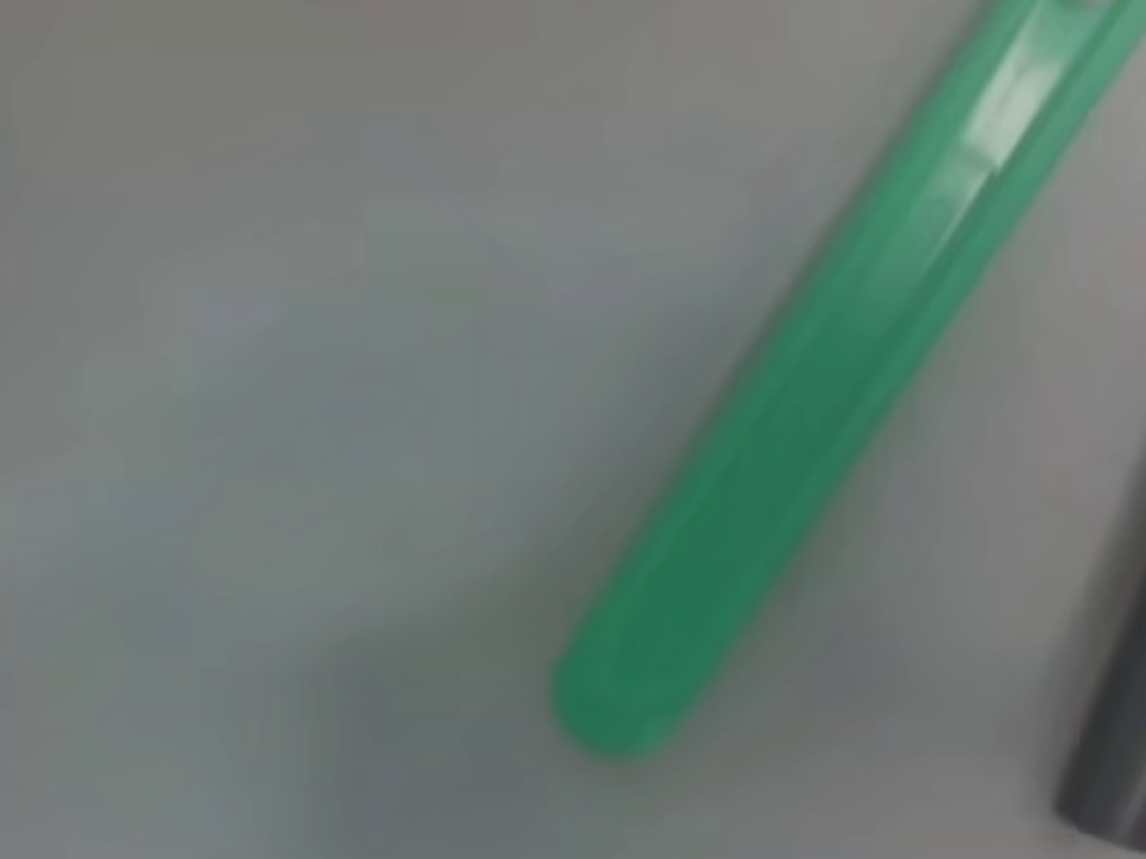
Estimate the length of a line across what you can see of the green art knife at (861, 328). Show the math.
Real size ~ 1.5 cm
Opposite edges: (800, 287), (919, 367)
Apparent size = sqrt((919 - 800)**2 + (367 - 287)**2) = 143 px
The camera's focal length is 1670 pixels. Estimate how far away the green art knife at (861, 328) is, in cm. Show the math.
Distance from the camera = focal length * real size / apparent size = 1670 * 1.5 / 143 = 17.5 cm
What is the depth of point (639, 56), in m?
0.19
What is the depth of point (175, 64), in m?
0.20
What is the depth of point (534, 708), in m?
0.20
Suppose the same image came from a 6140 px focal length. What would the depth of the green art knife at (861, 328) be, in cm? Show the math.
Distance from the camera = focal length * real size / apparent size = 6140 * 1.5 / 143 = 64.4 cm
